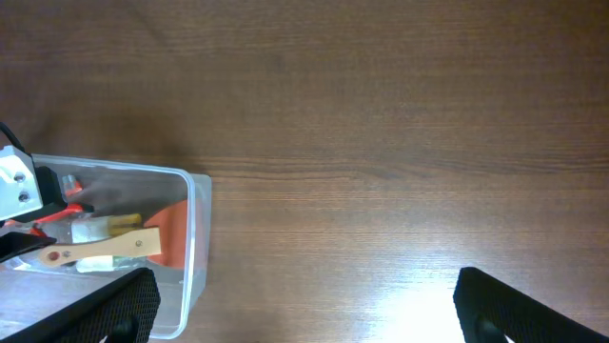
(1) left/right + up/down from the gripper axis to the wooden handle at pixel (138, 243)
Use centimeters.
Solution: left 21 / down 18
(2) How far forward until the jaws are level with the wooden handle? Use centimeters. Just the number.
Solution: 24
